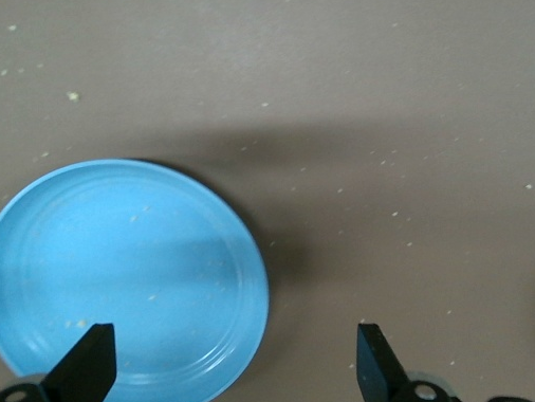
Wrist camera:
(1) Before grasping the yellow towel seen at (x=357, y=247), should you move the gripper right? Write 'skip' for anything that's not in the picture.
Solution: skip
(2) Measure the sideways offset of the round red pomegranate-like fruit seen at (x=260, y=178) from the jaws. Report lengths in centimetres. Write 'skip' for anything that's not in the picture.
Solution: skip
